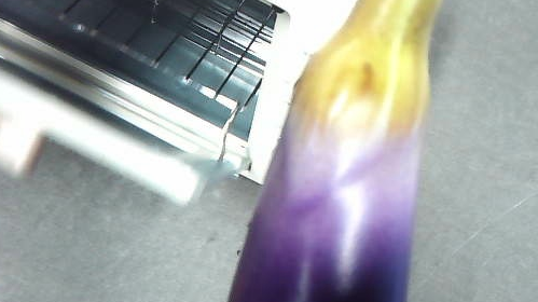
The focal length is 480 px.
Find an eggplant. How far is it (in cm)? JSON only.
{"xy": [329, 280], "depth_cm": 8.9}
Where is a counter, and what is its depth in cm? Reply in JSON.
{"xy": [534, 227], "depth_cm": 48.8}
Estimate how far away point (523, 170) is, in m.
0.52
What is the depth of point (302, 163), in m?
0.09
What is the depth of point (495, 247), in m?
0.47
